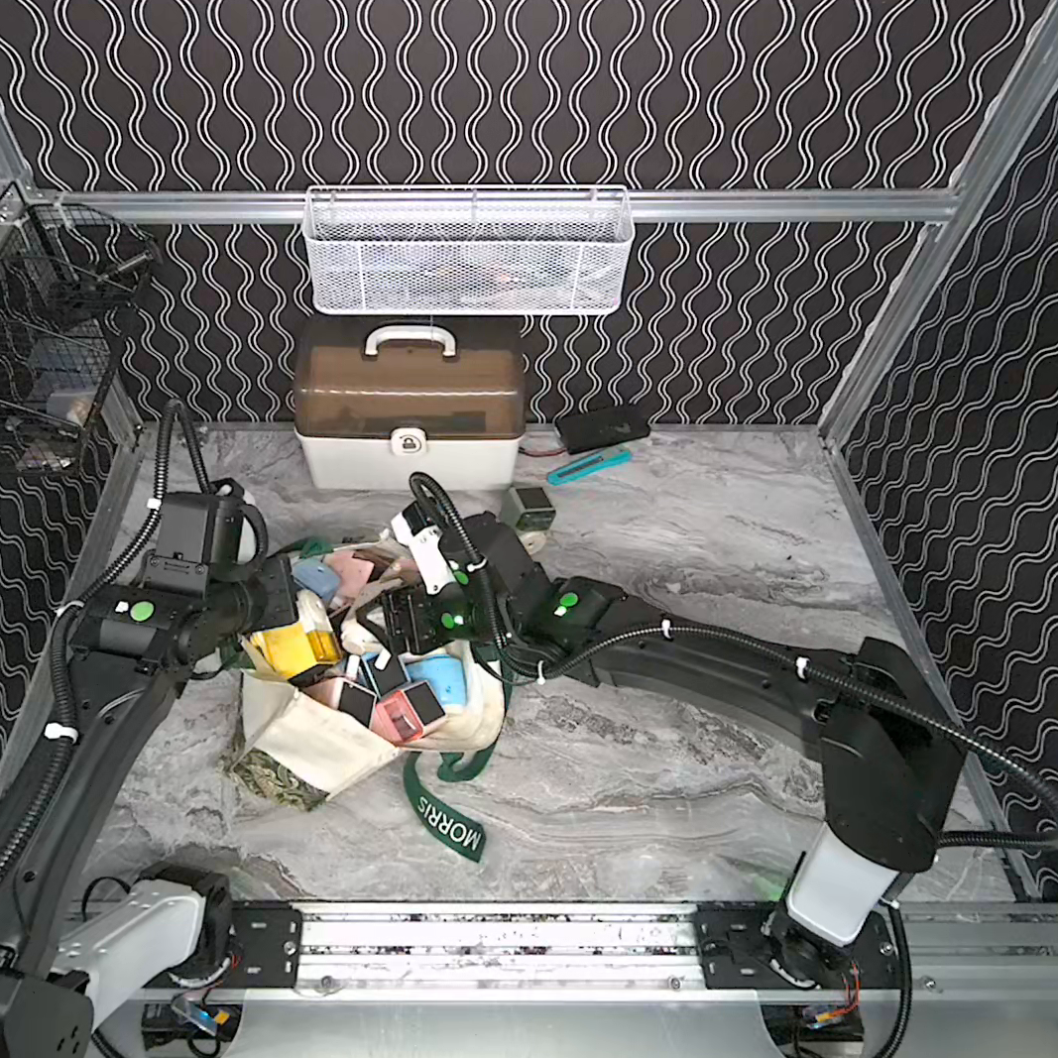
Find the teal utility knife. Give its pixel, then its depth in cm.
(599, 463), 116.6 cm
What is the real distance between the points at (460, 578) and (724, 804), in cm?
47.6
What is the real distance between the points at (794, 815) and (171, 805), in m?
0.715
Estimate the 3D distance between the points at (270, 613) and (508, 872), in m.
0.399
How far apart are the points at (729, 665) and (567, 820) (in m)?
0.414
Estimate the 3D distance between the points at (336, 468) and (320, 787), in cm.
46.6
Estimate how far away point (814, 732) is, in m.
0.466
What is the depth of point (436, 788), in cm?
86.2
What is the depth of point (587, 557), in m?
1.062
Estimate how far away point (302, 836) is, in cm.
83.0
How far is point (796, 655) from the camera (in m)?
0.507
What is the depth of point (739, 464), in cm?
118.6
